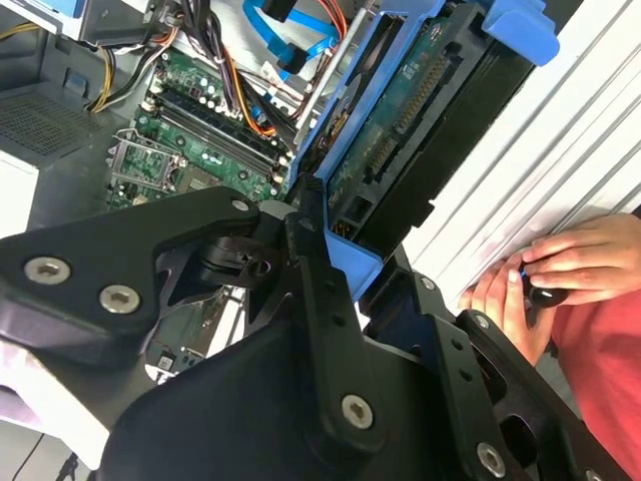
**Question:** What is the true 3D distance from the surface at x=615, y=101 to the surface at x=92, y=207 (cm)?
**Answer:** about 58.0 cm

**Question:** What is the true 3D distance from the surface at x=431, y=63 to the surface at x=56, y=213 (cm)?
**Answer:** about 38.3 cm

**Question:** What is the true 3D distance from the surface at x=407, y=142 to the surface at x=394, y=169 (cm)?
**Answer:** about 0.8 cm

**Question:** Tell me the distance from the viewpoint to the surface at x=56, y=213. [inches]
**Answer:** about 14.6 in

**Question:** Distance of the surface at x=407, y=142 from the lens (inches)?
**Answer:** about 4.5 in

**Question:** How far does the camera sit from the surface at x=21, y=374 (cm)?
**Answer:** about 6.2 cm

